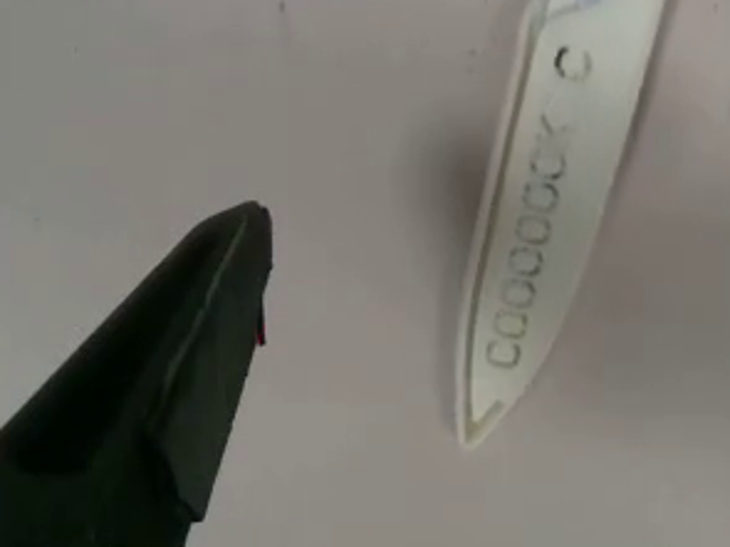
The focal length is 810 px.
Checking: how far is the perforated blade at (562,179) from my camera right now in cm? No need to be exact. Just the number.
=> 16
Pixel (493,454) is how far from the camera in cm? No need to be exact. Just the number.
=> 18
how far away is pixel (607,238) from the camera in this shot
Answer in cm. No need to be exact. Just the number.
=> 17
